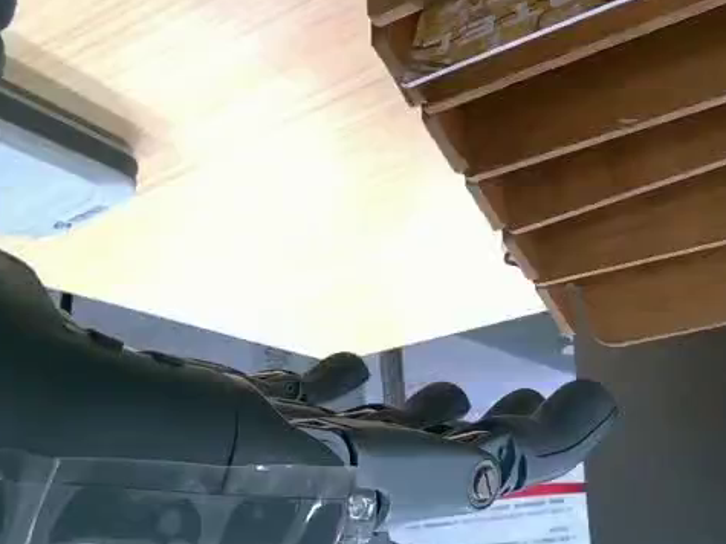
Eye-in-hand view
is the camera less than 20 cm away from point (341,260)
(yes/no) no
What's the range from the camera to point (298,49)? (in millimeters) Approximately 271 mm.
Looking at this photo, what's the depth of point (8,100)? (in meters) That's 0.282 m.
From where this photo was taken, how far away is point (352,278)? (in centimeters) It's roughly 52.5 cm from the lens.
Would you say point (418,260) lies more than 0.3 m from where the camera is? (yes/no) yes
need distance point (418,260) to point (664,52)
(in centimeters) That's roughly 34.8 cm.
